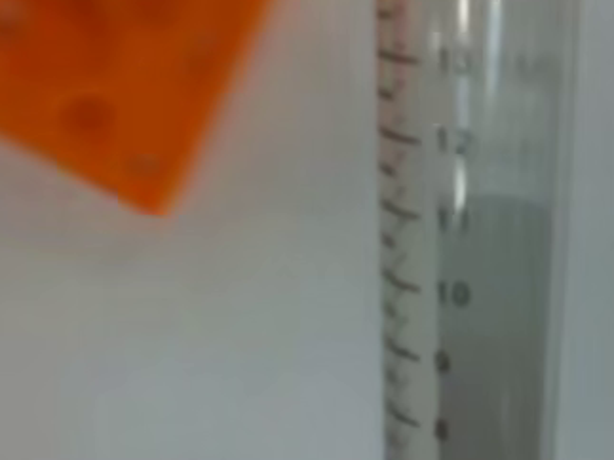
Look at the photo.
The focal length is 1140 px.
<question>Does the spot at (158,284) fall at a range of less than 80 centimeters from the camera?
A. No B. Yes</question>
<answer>B</answer>
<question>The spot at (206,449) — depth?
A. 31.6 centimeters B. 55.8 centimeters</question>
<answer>A</answer>
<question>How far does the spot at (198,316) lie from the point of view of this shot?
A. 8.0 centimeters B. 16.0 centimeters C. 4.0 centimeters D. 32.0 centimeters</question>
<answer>D</answer>
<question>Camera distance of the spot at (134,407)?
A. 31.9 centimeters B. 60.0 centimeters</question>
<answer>A</answer>
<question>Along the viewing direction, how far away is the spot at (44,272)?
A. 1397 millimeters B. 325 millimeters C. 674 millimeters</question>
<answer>B</answer>
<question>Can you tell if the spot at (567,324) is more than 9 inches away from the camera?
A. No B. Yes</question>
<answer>B</answer>
